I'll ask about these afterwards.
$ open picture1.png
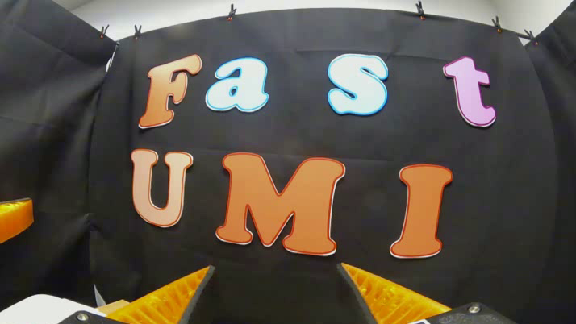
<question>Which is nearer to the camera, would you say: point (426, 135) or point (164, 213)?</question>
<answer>point (426, 135)</answer>
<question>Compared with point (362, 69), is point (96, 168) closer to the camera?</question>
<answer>no</answer>
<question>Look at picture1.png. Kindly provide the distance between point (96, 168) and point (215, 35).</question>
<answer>around 866 mm</answer>
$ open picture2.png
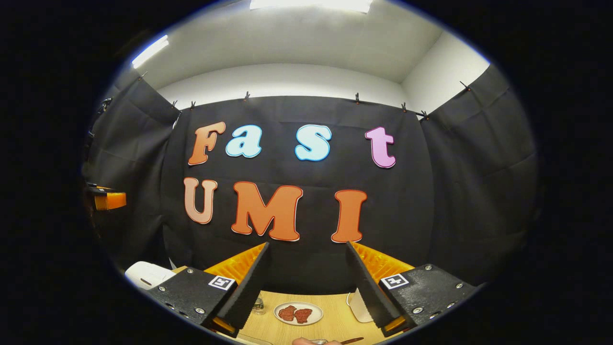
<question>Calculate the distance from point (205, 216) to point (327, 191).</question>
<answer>around 723 mm</answer>
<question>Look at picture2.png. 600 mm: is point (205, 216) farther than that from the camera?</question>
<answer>yes</answer>
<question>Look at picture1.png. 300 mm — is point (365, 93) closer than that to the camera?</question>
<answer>no</answer>
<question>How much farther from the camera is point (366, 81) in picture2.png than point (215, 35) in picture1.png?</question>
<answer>658 mm</answer>
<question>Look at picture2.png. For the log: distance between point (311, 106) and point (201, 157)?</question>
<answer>around 809 mm</answer>
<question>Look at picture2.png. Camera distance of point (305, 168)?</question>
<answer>around 767 mm</answer>
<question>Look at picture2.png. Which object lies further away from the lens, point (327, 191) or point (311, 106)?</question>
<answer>point (311, 106)</answer>
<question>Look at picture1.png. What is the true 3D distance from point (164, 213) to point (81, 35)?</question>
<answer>around 1078 mm</answer>
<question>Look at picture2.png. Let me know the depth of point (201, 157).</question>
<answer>around 827 mm</answer>
